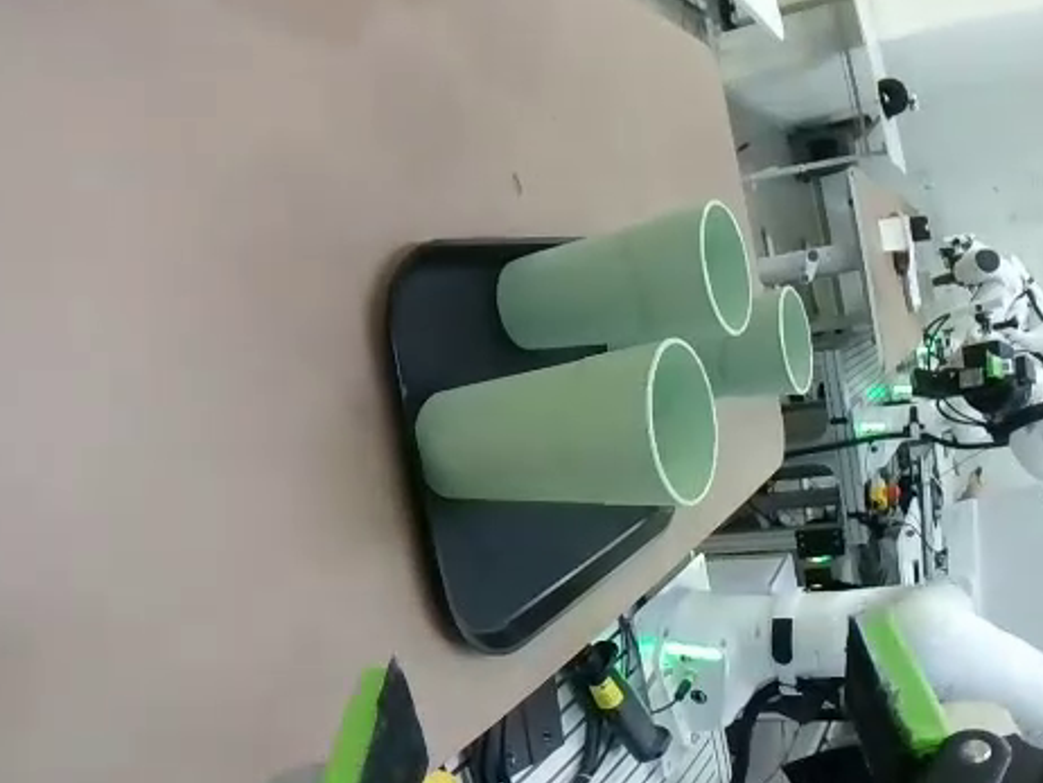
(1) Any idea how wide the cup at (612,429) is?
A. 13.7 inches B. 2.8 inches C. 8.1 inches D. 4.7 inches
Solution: B.
